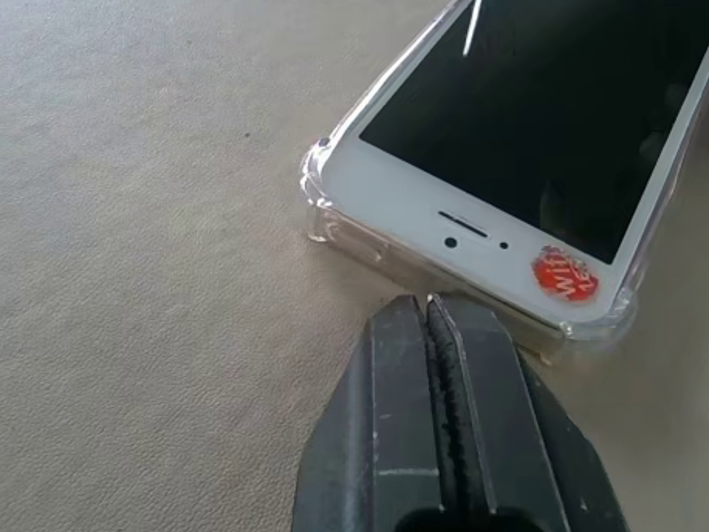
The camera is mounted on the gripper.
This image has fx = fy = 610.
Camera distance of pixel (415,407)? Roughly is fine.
7 cm
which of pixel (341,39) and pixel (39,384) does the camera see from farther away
pixel (341,39)
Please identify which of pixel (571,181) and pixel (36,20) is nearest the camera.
pixel (571,181)
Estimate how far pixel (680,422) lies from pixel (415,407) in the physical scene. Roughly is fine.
6 cm
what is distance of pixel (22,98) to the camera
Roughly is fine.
12 cm
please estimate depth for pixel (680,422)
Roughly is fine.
10 cm
